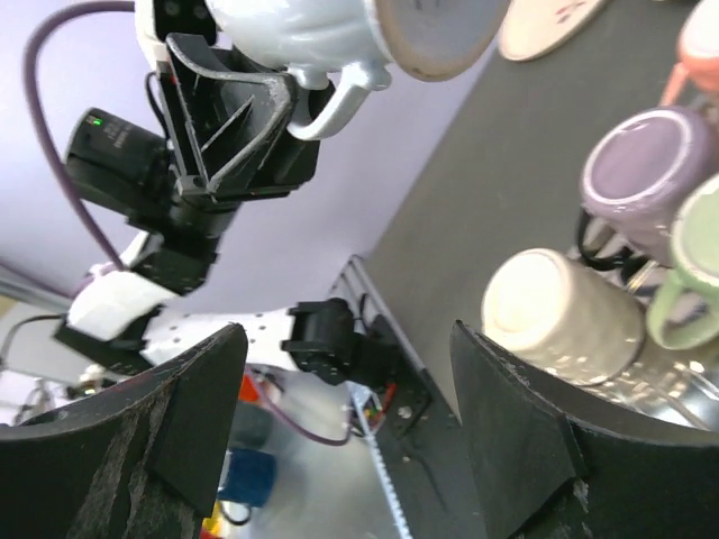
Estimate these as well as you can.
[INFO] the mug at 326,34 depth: 15.8 cm
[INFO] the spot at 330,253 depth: 83.4 cm
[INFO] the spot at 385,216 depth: 82.4 cm
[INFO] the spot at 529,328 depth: 31.3 cm
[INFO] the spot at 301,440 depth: 72.9 cm
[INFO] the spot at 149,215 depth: 32.1 cm
